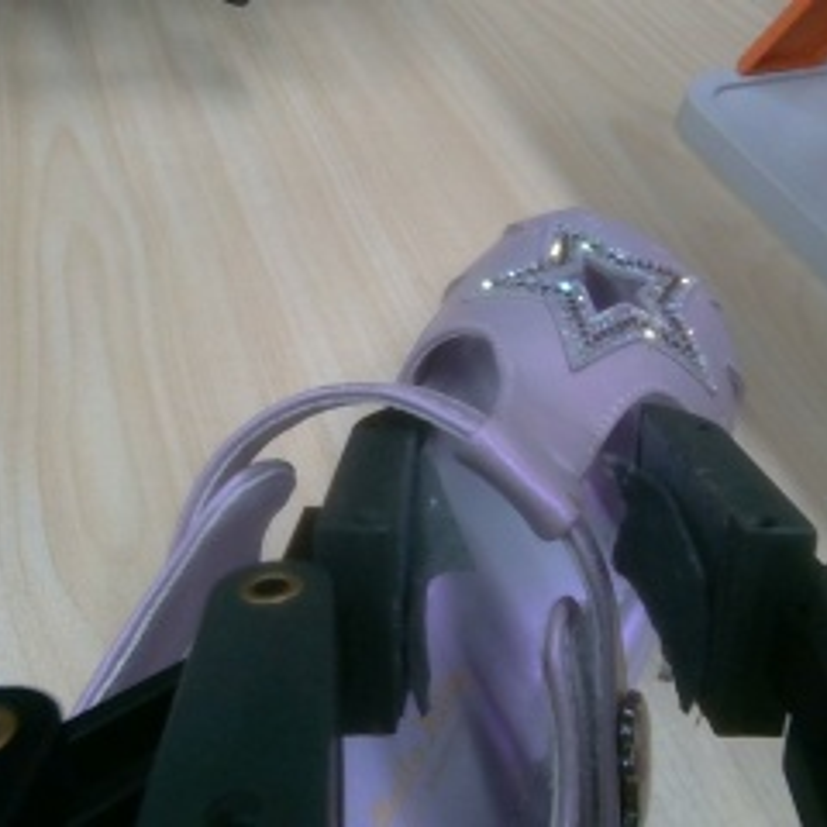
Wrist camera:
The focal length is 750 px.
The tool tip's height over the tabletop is 49 mm.
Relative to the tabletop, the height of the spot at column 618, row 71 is 0 mm.
